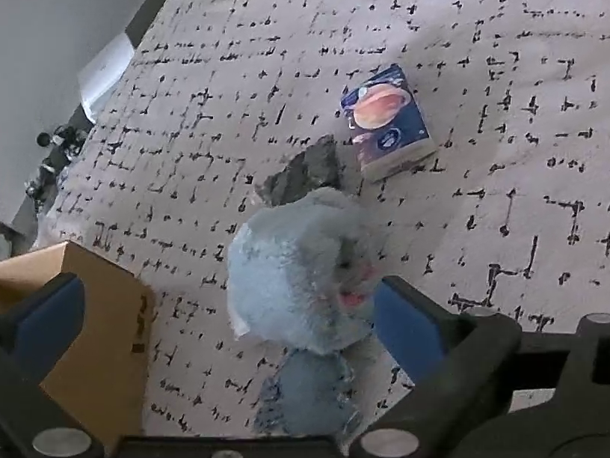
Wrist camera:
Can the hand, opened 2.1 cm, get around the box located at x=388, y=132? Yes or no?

No

